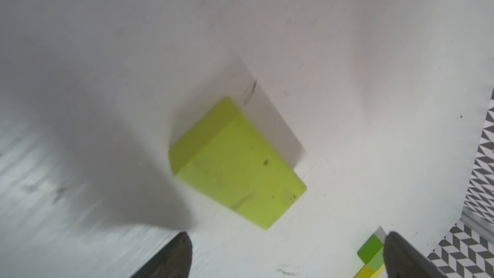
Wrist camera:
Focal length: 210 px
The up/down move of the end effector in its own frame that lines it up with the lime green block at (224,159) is 38 mm up.
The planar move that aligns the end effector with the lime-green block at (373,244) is 118 mm to the right and 162 mm down.
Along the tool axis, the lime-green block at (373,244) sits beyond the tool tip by 105 mm.
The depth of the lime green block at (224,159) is 80 mm.
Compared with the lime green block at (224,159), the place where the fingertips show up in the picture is lower.
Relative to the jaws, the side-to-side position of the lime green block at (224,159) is 19 mm to the left.
